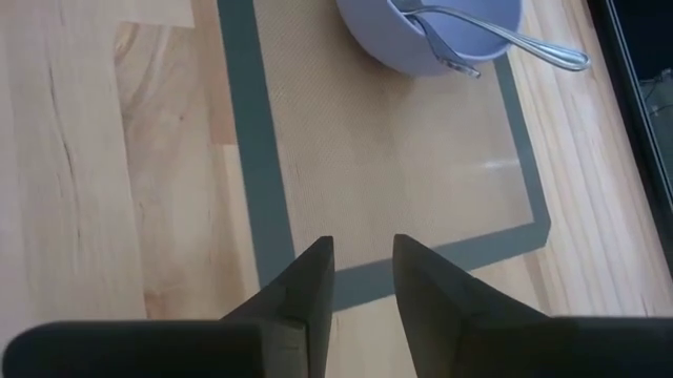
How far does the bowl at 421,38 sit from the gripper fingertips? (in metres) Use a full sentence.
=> From the fingertips, the distance to the bowl at 421,38 comes to 0.147 m.
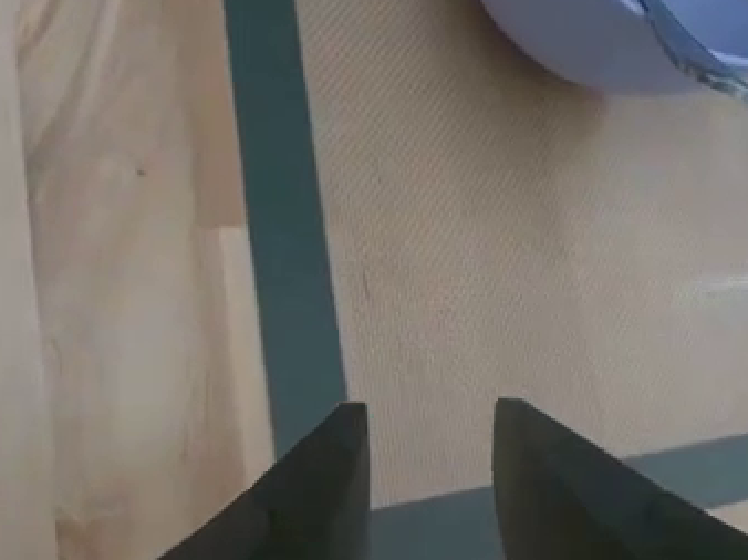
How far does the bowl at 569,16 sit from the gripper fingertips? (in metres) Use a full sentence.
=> From the fingertips, the distance to the bowl at 569,16 comes to 0.160 m.
